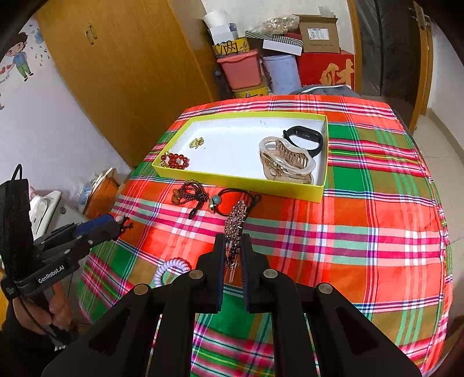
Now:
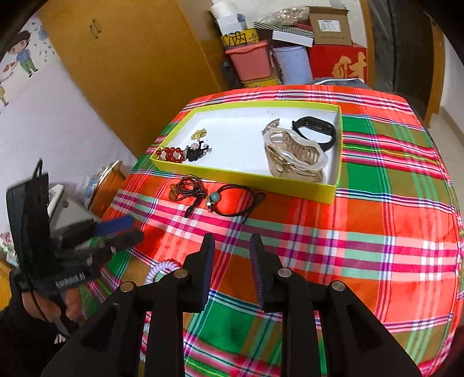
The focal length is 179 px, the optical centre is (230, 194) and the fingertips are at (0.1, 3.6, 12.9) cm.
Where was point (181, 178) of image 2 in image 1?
[183, 184]
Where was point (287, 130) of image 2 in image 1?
[279, 138]
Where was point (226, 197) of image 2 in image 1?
[226, 200]
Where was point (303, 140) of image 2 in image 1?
[294, 147]
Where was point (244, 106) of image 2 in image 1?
[238, 116]
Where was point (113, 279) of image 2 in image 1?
[119, 281]
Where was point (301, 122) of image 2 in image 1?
[291, 131]
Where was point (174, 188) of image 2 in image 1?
[177, 193]
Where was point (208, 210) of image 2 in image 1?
[211, 212]
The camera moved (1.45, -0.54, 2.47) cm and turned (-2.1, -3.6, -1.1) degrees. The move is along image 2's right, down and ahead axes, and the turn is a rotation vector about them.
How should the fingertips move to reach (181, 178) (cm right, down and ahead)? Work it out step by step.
In image 1: (183, 184)
Lens distortion: small
Corrected for the turn = (183, 184) rotated by (2.1, 3.6, 1.1) degrees = (195, 177)
Shift in x = 195 - 181 = 14 px
Pixels from centre = 195 - 230 = -35 px
Depth = (focal length × move right - pixels from centre × move ahead) / shift = (179 × 1.45 - (-35) × 2.47) / 14 = (259.55 - (-86.45)) / 14 = 346 / 14 = 24.7 cm
Right of the camera ≈ -6.9 cm
Down from the camera ≈ -2.3 cm
Offset = (right, down, depth) - fingertips = (-6.9, -2.3, 24.7) - (0.1, 3.6, 12.9) = (-7.0, -5.9, 11.8) cm
Between the fingers? no
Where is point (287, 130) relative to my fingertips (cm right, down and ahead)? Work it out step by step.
In image 1: (279, 138)
Lens distortion: small
Corrected for the turn = (279, 138) rotated by (2.1, 3.6, 1.1) degrees = (293, 131)
Shift in x = 293 - 287 = 6 px, too small to triangulate
Estimated depth ≈ 19.8 cm
Right of the camera ≈ 6.8 cm
Down from the camera ≈ -7.8 cm
Offset = (right, down, depth) - fingertips = (6.8, -7.8, 19.8) - (0.1, 3.6, 12.9) = (6.7, -11.4, 6.9) cm
Between the fingers? no
